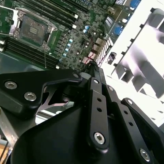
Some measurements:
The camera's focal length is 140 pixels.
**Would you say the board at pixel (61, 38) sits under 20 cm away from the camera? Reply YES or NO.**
NO

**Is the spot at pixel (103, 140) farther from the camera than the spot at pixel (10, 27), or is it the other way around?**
The spot at pixel (10, 27)

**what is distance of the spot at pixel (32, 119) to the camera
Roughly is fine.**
8 cm

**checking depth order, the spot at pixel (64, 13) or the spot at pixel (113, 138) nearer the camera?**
The spot at pixel (113, 138)

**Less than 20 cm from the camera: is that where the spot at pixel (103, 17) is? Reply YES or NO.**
NO

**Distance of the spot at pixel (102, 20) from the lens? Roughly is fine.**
31 cm

